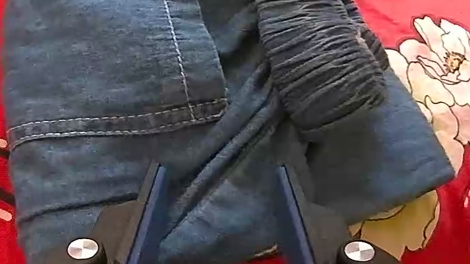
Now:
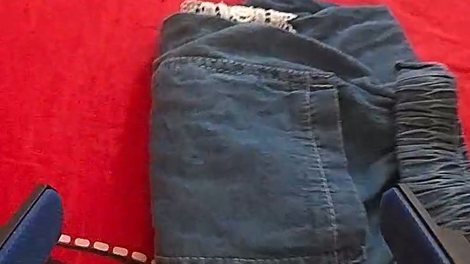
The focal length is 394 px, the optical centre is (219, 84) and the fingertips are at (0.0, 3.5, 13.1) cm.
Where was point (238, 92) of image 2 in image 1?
out of view
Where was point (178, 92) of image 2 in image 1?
out of view
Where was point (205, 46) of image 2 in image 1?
out of view
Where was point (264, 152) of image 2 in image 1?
[107, 8]
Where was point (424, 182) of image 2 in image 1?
[286, 21]
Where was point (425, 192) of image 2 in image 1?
[287, 30]
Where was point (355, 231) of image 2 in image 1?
[208, 80]
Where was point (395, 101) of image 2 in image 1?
out of view
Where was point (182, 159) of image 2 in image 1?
[26, 28]
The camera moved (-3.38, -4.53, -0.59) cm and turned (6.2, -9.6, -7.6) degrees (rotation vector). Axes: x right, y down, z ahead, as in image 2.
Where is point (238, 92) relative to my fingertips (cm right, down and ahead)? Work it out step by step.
Same point in image 1: out of view, so can't triangulate
Estimated depth ≈ 17.9 cm
Right of the camera = (x - centre x) × depth / focal length = (238 - 219) × 17.9 / 394 = 0.9 cm
Down from the camera = (y - centre y) × depth / focal length = (92 - 84) × 17.9 / 394 = 0.4 cm
From the fingertips = (right, down, depth) - fingertips = (0.9, 0.4, 17.9) - (0.0, 3.5, 13.1) = (0.9, -3.1, 4.8) cm
Would closing now pinch that exact spot? no
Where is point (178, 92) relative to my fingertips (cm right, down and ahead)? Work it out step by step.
Same point in image 1: out of view, so can't triangulate
Estimated depth ≈ 17.8 cm
Right of the camera = (x - centre x) × depth / focal length = (178 - 219) × 17.8 / 394 = -1.9 cm
Down from the camera = (y - centre y) × depth / focal length = (92 - 84) × 17.8 / 394 = 0.4 cm
From the fingertips = (right, down, depth) - fingertips = (-1.9, 0.4, 17.8) - (0.0, 3.5, 13.1) = (-1.9, -3.1, 4.7) cm
Would closing now pinch that exact spot? no
